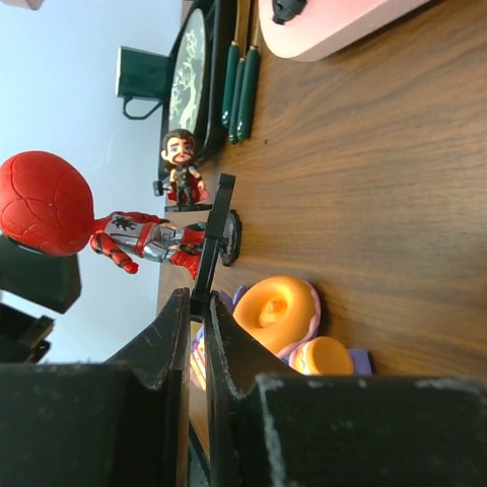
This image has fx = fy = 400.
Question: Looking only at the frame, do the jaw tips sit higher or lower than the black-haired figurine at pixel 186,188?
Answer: lower

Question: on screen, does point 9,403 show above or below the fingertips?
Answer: below

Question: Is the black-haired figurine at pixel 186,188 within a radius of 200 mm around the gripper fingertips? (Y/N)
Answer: N

